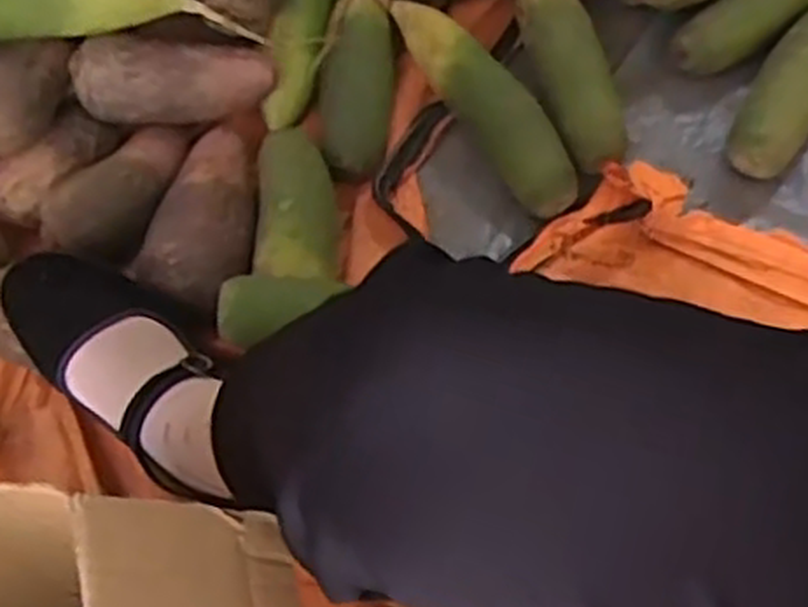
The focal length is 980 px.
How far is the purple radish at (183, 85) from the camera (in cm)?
73.2
